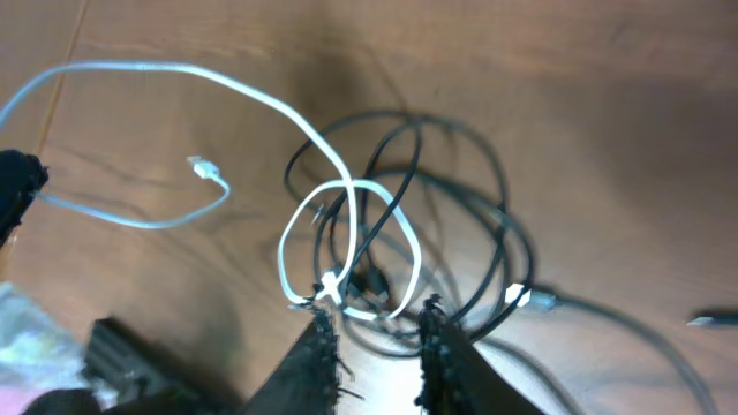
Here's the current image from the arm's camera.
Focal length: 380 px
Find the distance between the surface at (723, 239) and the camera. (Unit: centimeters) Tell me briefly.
It's roughly 23.3 cm from the lens.
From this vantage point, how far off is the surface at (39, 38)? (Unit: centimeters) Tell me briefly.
Somewhere near 64.1 cm.
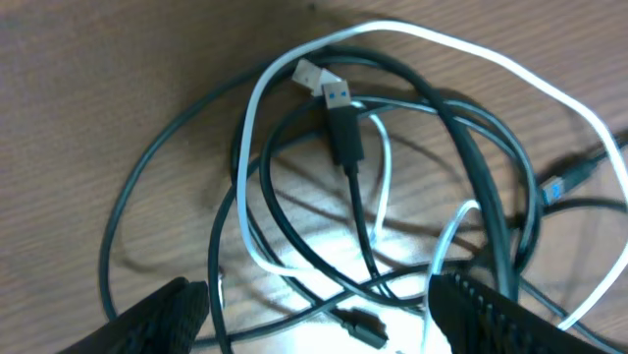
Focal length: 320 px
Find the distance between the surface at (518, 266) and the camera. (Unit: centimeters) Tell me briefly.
It's roughly 17.8 cm from the lens.
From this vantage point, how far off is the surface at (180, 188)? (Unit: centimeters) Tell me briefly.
Somewhere near 16.8 cm.
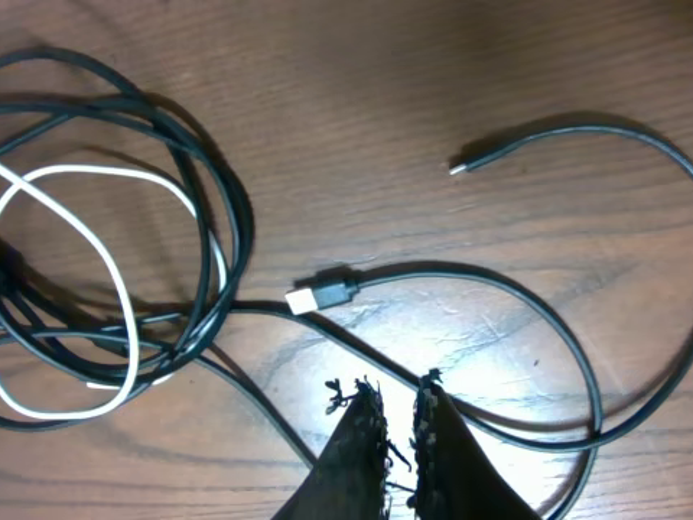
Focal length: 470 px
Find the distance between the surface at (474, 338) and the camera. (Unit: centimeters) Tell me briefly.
It's roughly 21.9 cm from the lens.
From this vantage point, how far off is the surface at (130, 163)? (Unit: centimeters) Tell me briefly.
Somewhere near 24.4 cm.
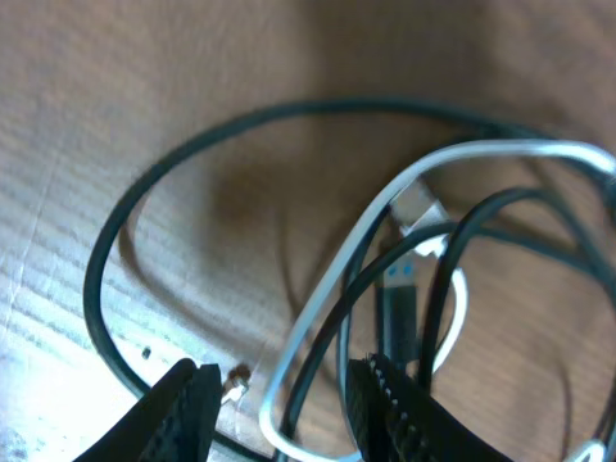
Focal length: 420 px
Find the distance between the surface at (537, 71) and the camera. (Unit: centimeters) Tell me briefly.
It's roughly 15.3 cm from the lens.
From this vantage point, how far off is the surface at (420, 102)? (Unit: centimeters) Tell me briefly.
Somewhere near 14.4 cm.
